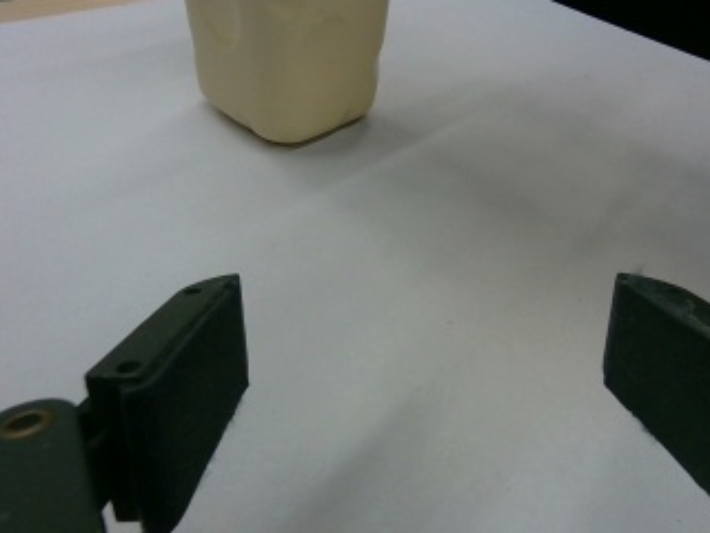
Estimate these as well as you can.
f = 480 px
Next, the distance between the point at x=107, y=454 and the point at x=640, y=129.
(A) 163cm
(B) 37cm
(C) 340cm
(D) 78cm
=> (B) 37cm
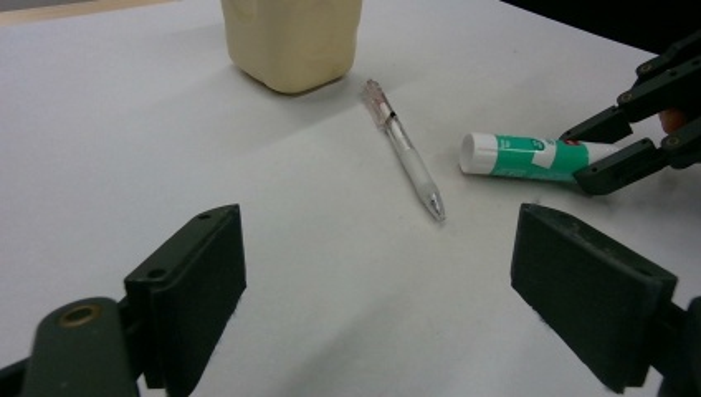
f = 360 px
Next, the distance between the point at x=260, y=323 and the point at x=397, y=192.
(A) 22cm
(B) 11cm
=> (B) 11cm
